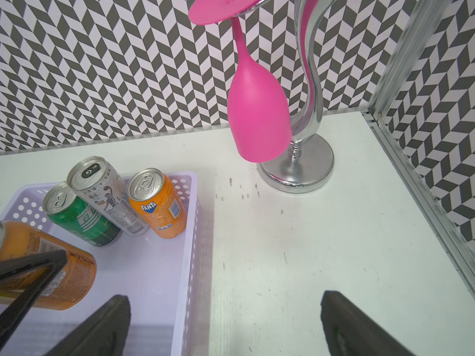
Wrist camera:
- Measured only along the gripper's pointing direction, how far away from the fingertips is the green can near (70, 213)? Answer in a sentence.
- For the fingertips to be even with the green can near (70, 213), the arm must advance 17.2 centimetres.
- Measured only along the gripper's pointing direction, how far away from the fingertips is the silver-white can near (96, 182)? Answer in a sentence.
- Moving straight along its axis, the tool tip reaches the level of the silver-white can near (96, 182) after 17.0 centimetres.
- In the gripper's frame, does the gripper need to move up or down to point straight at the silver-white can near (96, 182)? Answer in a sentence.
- In the gripper's frame, the vertical direction toward the silver-white can near (96, 182) is down.
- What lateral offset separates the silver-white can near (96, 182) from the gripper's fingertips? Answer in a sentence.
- Measured sideways from the fingers, the position of the silver-white can near (96, 182) is 15.6 centimetres to the left.
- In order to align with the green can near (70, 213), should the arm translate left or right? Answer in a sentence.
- Relative to the gripper, the green can near (70, 213) is on the left.
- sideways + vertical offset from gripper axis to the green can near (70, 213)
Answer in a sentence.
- To line the gripper up with the green can near (70, 213) in its own frame, it should move 20.6 centimetres to the left and 7.0 centimetres down.
